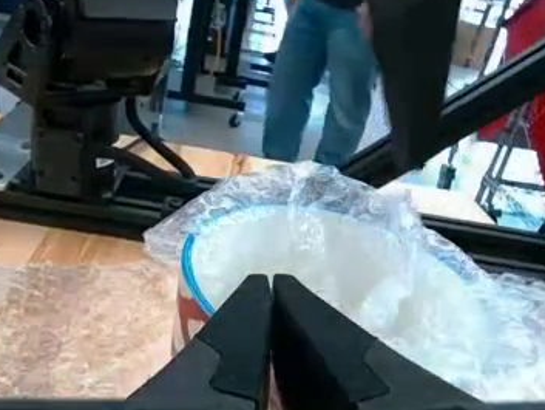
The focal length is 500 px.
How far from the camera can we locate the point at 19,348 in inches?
8.68

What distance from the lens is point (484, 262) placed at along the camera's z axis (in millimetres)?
375

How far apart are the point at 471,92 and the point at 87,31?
0.219 metres

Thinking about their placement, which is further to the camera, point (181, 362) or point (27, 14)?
point (27, 14)

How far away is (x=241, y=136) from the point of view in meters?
2.871

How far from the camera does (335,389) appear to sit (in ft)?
0.210

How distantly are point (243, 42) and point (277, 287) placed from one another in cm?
377.6

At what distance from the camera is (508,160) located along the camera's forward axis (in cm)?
218.8

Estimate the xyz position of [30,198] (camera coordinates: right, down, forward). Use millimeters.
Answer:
(-157, -4, 310)

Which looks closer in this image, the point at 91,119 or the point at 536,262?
the point at 91,119

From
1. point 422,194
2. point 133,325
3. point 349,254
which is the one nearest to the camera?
point 349,254

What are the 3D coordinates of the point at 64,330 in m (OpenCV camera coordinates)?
(-0.103, 0.062, 0.238)

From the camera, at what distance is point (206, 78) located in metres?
3.527

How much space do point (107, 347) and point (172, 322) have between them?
1.50 inches

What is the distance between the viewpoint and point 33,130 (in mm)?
297

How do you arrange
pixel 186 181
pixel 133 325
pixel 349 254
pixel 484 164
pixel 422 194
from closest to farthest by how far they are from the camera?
pixel 349 254
pixel 133 325
pixel 186 181
pixel 422 194
pixel 484 164

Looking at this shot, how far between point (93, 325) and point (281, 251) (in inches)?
5.59

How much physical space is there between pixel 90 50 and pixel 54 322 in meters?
0.145

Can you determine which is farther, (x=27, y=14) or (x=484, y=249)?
(x=484, y=249)

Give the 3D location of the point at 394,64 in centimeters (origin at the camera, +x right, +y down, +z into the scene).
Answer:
(2.9, -3.3, 12.2)

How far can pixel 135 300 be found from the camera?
0.270 m

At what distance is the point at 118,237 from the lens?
32.2cm

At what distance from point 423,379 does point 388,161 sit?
261mm
